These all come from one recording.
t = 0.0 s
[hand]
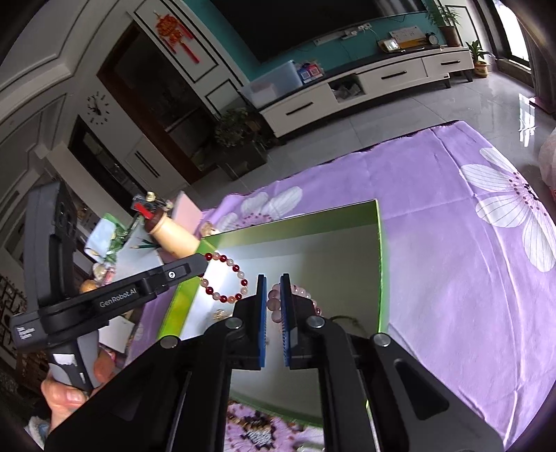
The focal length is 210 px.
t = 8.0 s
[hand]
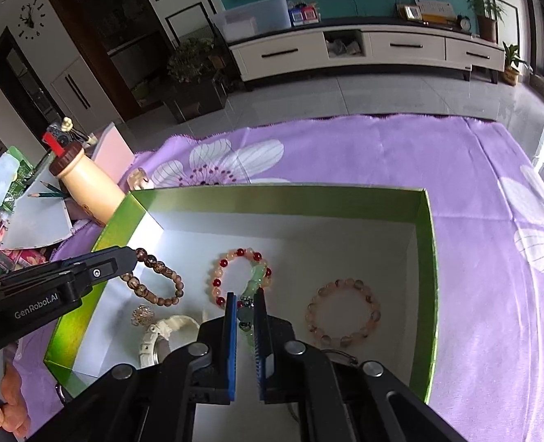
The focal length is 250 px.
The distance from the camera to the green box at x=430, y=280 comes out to 0.4 feet.
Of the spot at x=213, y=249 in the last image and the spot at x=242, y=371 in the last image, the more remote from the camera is the spot at x=213, y=249 in the last image.
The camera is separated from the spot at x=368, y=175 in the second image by 0.9 feet.
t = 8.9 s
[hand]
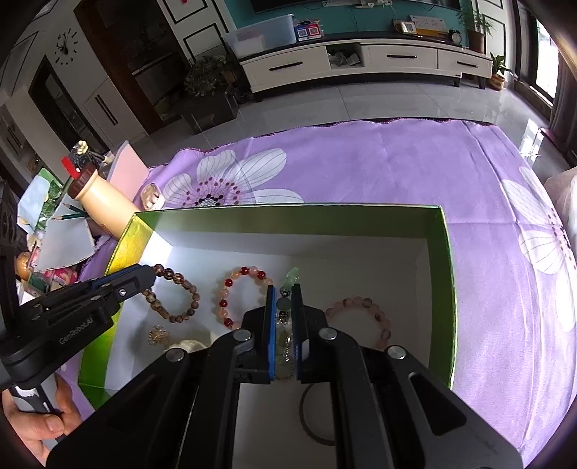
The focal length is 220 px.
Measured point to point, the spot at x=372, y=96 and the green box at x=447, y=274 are 4.9 feet apart.
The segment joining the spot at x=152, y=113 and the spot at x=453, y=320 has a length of 9.6 feet.
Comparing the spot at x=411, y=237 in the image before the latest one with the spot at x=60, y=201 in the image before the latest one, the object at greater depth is the spot at x=60, y=201 in the image before the latest one.
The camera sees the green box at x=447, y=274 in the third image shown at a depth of 0.3 feet.
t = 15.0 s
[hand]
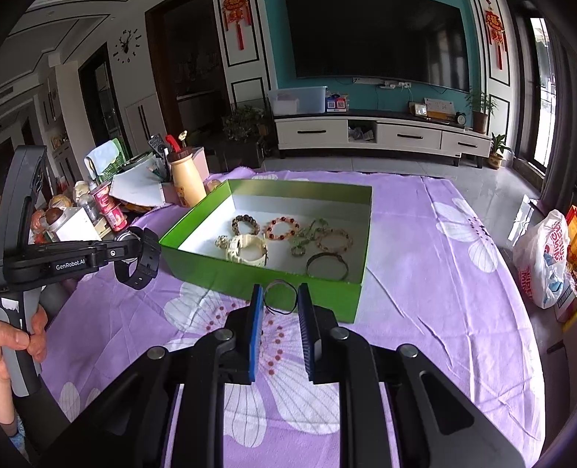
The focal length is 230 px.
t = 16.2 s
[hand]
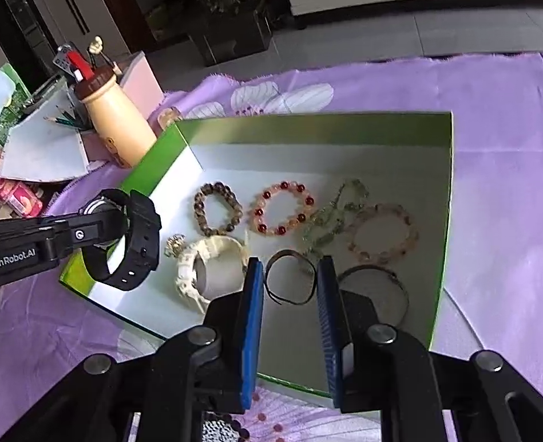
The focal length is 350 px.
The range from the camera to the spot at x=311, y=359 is 0.7 feet.
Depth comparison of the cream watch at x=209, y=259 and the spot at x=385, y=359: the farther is the cream watch at x=209, y=259.
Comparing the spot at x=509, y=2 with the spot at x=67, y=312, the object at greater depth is the spot at x=509, y=2.
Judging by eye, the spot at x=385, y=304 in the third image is 0.5 feet from the camera.
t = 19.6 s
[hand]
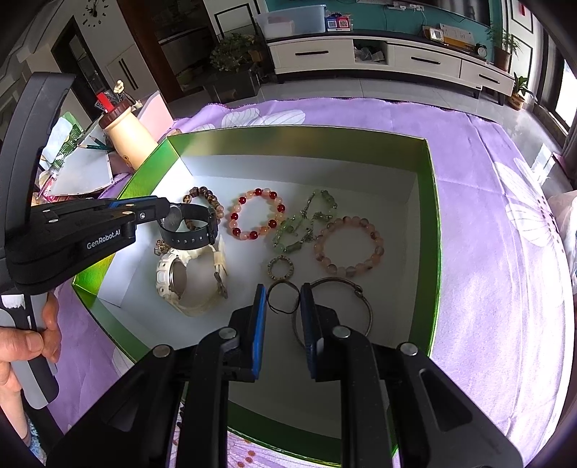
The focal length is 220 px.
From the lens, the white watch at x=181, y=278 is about 0.6 feet away.
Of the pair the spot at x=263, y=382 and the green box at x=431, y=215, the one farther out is the spot at x=263, y=382.
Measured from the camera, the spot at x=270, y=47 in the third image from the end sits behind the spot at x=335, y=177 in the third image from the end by 3.2 feet.
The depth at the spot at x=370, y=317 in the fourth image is 0.8 feet.
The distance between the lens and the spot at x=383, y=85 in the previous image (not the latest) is 1.3 feet.
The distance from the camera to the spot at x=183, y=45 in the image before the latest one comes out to 7.3 feet.
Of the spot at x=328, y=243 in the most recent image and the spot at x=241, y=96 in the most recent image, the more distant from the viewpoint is the spot at x=241, y=96 in the most recent image.
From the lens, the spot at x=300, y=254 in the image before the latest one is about 0.9 feet away.
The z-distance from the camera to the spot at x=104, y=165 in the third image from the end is 1.7 feet.
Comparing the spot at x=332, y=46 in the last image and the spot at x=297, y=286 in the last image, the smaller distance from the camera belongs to the spot at x=297, y=286 in the last image.
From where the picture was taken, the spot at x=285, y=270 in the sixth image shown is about 0.6 feet away.
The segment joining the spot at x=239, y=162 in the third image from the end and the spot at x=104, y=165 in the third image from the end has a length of 4.5 feet.
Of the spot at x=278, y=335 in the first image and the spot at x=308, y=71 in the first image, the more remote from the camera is the spot at x=308, y=71 in the first image.
